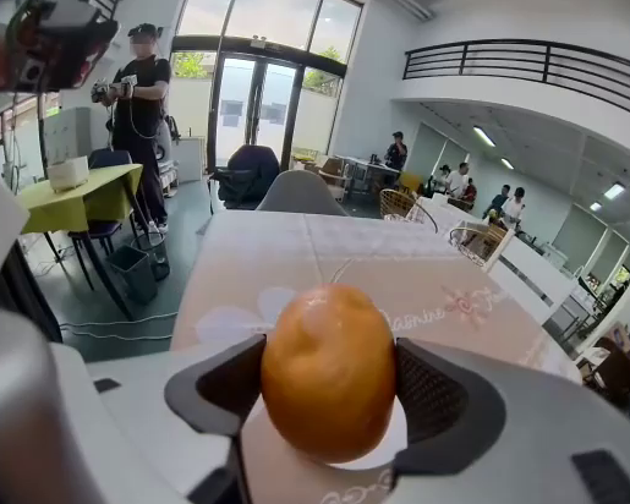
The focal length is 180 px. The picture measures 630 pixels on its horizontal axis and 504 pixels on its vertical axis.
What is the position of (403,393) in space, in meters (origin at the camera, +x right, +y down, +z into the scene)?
(0.038, 0.064, 0.066)

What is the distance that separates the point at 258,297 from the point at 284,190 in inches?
28.42

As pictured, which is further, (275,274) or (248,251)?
(248,251)

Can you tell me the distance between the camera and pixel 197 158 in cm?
289.5

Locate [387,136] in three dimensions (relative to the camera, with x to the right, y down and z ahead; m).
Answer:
(1.724, -2.862, 3.883)

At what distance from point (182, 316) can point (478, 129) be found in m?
5.206

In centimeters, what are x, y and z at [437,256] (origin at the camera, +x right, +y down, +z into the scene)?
(32.8, 1.2, 43.5)

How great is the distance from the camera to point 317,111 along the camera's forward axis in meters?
3.479

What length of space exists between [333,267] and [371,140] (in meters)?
4.613

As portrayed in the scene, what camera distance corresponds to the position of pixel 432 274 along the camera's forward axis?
35.6cm

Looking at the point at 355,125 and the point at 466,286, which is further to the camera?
the point at 355,125

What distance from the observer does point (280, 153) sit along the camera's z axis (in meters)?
3.769

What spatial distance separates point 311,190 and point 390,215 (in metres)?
0.891

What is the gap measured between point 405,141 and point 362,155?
135.0cm

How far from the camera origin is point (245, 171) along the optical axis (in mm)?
1363

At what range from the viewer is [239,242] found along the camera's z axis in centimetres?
34.0

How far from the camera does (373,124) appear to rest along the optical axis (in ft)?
11.916

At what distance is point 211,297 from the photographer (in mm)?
228

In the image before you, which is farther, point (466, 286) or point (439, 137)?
point (439, 137)

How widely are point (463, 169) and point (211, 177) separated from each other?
4.413 metres

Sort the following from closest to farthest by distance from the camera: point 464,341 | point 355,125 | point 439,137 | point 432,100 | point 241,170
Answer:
1. point 464,341
2. point 241,170
3. point 432,100
4. point 355,125
5. point 439,137

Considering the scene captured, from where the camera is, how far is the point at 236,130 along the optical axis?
3224 millimetres

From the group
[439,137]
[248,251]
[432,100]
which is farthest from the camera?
[439,137]
